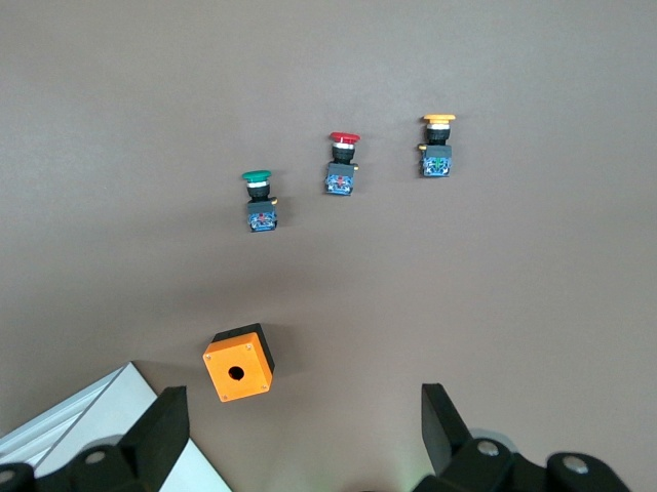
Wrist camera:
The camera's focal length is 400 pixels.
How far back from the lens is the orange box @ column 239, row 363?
Around 53.8 cm
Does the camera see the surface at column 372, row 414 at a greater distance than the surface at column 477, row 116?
Yes
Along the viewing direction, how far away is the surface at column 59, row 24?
Around 48.5 cm
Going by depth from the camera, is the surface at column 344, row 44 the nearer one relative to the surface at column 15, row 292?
Yes
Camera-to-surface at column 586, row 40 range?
Around 48.9 cm
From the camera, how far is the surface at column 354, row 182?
Around 53.7 cm
